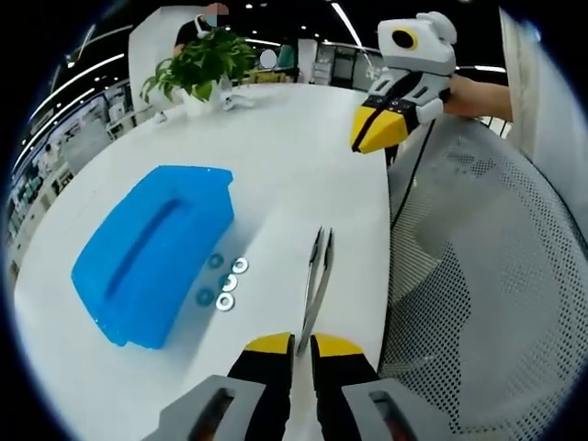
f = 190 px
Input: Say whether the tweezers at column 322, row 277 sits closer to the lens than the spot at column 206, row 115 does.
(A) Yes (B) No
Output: (A)
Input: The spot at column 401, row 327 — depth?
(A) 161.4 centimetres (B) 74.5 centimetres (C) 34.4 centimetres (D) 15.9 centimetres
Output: (D)
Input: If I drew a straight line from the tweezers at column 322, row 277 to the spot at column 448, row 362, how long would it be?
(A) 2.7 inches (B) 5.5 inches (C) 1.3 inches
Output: (B)
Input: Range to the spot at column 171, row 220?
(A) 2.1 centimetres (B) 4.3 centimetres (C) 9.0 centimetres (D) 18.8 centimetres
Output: (D)
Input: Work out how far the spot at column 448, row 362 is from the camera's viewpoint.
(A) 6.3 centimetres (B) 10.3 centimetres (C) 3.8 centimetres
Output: (B)
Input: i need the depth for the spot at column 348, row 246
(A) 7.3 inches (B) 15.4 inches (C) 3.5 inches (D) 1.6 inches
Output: (A)
